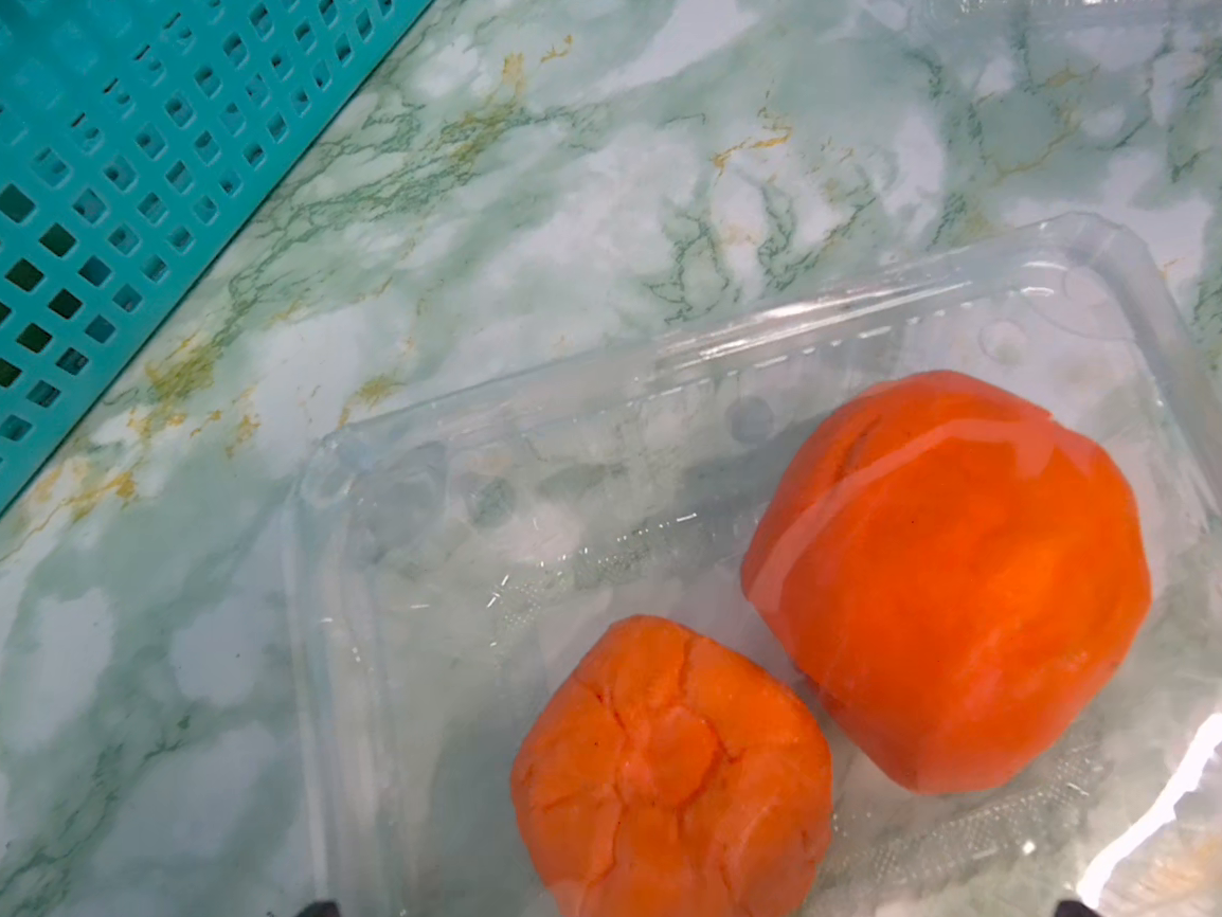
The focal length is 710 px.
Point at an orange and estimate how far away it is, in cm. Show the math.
Location: (671, 768)
Opposite edges: (546, 708), (794, 907)
Apparent span = sqrt((794 - 546)^2 + (907 - 708)^2) = 318 px
True span ≈ 5.9 cm
Depth = focal length * true span / apparent span = 710 * 5.9 / 318 = 13.2 cm
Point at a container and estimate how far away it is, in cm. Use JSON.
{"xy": [552, 503], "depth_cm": 19.7}
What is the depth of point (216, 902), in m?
0.172
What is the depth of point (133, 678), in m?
0.188
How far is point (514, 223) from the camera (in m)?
0.223
